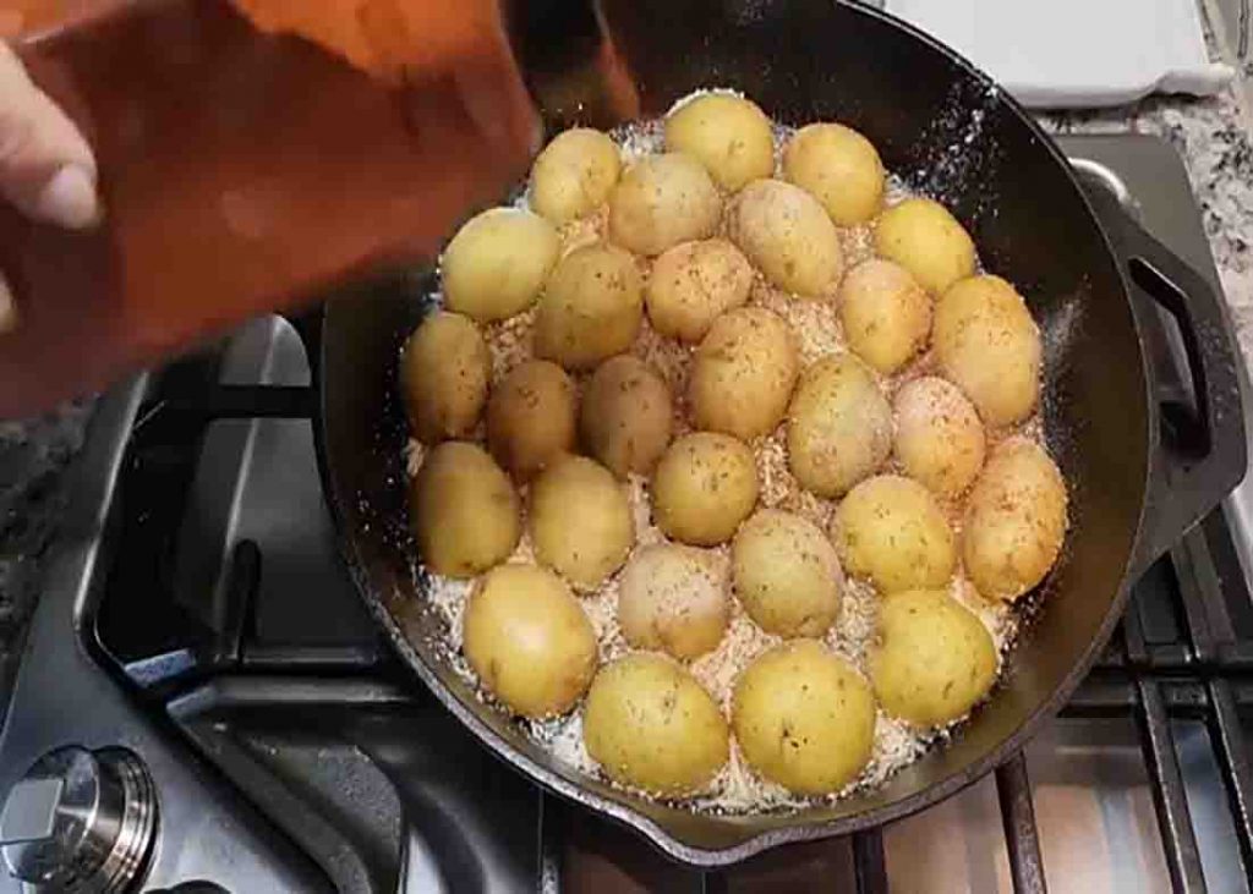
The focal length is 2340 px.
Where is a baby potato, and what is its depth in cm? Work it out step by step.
Location: (1013, 520)
Opposite edges: (999, 597), (1029, 439)
Size in the image = sqrt((1029 - 999)**2 + (597 - 439)**2) = 161 px
True size ~ 5.0 cm
Distance from the camera = focal length * true size / size in the image = 2340 * 5.0 / 161 = 72.7 cm
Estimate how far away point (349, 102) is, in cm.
62.4
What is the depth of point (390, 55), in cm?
62.1
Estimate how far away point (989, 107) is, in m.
0.782
